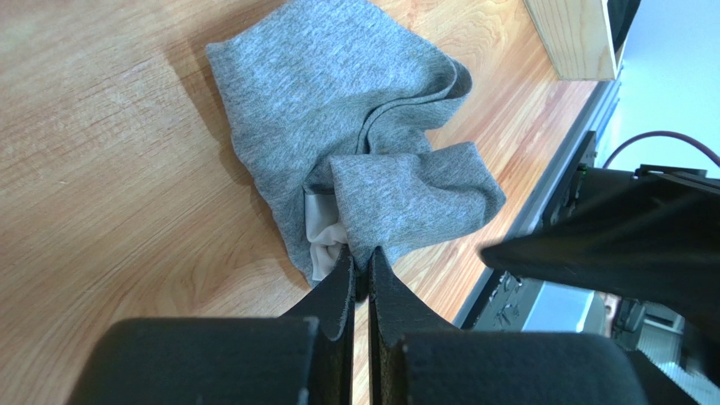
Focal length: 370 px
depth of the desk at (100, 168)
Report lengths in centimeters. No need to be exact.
From where the picture was taken, the desk at (100, 168) is about 9 centimeters away.
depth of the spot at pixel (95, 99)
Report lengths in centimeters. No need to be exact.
From where the picture was taken, the spot at pixel (95, 99) is about 9 centimeters away.
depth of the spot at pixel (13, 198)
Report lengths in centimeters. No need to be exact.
From where the picture was taken, the spot at pixel (13, 198) is about 8 centimeters away.
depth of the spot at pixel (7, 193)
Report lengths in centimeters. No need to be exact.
From where the picture was taken, the spot at pixel (7, 193) is about 8 centimeters away.
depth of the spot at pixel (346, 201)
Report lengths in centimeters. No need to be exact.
From where the picture was taken, the spot at pixel (346, 201) is about 12 centimeters away.
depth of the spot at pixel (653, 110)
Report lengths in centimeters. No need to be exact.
From where the picture was taken, the spot at pixel (653, 110) is about 62 centimeters away.
